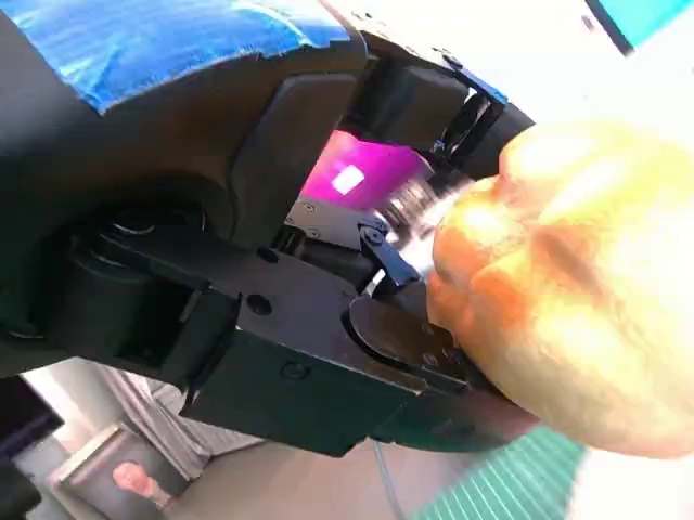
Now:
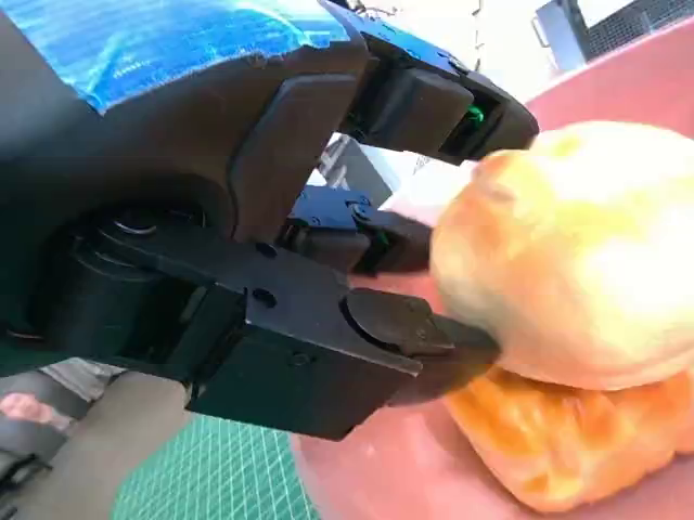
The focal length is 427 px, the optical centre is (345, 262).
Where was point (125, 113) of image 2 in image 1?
on the gripper
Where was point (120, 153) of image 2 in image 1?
on the gripper
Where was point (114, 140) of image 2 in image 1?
on the gripper
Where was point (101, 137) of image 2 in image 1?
on the gripper
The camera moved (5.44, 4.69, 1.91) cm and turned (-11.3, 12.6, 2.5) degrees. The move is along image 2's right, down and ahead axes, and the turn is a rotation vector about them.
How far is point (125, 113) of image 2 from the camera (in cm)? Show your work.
Same point in image 1: it moves with the camera, so can't triangulate
Estimated depth: about 5.2 cm
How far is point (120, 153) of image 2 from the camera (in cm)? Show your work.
Same point in image 1: it moves with the camera, so can't triangulate
Estimated depth: about 5.4 cm
